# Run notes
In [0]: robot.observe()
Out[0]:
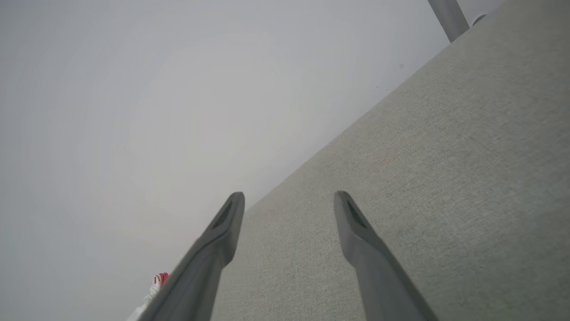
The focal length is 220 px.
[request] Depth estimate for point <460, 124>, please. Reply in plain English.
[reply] Point <460, 124> lies at roughly 8.3 inches from the camera.
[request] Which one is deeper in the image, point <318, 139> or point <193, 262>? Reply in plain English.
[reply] Between point <318, 139> and point <193, 262>, the one that lies farther from the camera is point <318, 139>.
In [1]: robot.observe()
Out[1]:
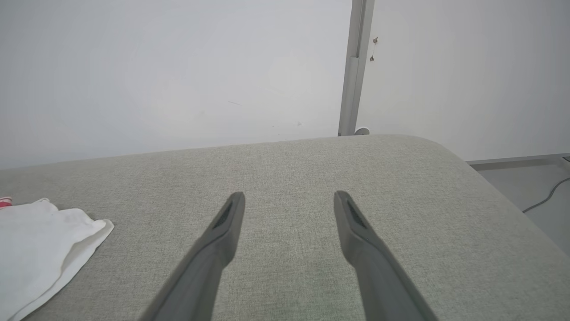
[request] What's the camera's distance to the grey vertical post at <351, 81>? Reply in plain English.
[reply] The grey vertical post at <351, 81> has a depth from the camera of 20.8 inches.
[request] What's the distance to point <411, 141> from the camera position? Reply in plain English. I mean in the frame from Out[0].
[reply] The camera depth at point <411, 141> is 9.7 inches.
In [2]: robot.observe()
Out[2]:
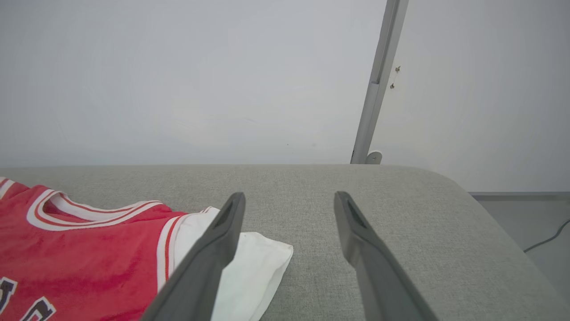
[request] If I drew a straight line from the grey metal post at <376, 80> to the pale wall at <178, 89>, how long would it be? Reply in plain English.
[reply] The Euclidean distance from the grey metal post at <376, 80> to the pale wall at <178, 89> measures 16.8 inches.
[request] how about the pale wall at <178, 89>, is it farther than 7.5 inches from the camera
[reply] Yes
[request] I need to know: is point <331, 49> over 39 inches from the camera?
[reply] No
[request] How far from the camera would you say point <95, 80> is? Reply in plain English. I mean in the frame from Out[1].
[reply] The distance from the camera to point <95, 80> is 16.4 inches.
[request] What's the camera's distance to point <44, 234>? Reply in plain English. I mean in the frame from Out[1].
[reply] In camera coordinates, point <44, 234> has a depth of 7.7 inches.
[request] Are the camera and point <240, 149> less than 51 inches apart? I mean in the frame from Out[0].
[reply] Yes
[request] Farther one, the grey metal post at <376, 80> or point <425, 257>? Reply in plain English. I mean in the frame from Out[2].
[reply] Looking at the grey metal post at <376, 80> and point <425, 257>, the one further back is the grey metal post at <376, 80>.
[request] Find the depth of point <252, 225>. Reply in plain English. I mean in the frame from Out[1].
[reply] Measured from the camera, point <252, 225> is 8.9 inches away.
